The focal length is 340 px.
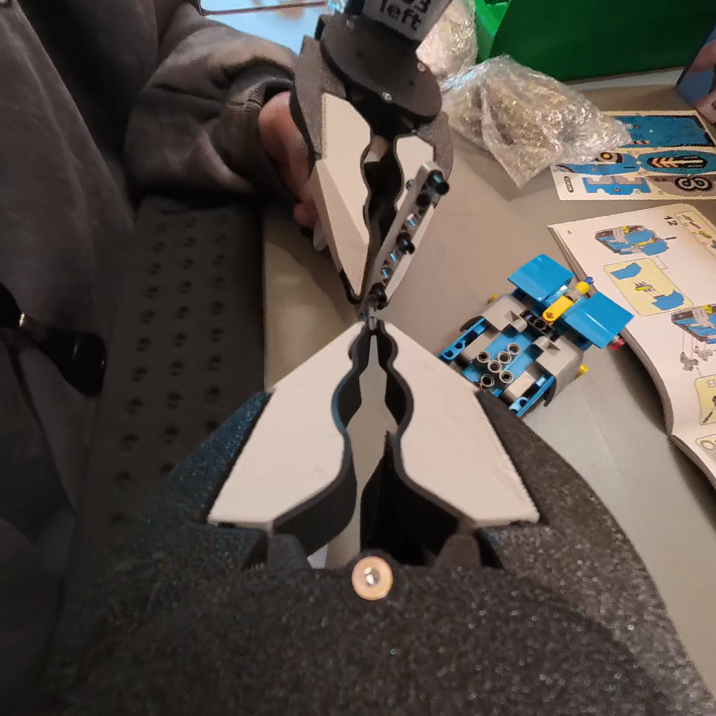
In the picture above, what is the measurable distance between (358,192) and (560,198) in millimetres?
240

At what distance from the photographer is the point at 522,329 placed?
19.3 centimetres

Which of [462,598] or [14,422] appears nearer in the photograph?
[462,598]

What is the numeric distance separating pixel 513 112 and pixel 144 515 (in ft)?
1.208

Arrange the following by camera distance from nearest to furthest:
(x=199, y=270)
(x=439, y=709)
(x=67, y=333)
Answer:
(x=439, y=709) → (x=67, y=333) → (x=199, y=270)

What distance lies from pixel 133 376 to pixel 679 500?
0.340m

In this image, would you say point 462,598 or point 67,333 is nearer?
point 462,598

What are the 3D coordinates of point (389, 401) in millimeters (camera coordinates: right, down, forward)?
(11, 14, 112)

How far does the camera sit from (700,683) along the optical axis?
43 mm

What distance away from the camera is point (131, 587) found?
5.6 cm

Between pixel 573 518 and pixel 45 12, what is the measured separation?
0.374 metres

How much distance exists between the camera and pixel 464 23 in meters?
0.344

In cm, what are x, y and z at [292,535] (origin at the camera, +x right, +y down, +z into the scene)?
(-1.2, 3.4, 6.6)

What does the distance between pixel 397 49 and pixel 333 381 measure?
0.205m

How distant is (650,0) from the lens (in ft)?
1.015

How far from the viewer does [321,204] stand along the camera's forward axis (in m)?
0.159

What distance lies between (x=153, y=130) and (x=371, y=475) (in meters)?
0.308

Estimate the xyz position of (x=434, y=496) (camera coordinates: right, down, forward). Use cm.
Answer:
(1.5, 2.7, 6.7)

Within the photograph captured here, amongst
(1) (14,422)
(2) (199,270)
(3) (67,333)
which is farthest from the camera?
(2) (199,270)

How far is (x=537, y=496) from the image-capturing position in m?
0.065

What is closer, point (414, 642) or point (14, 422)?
point (414, 642)

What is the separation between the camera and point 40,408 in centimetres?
19.2

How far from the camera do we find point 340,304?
26.3 centimetres
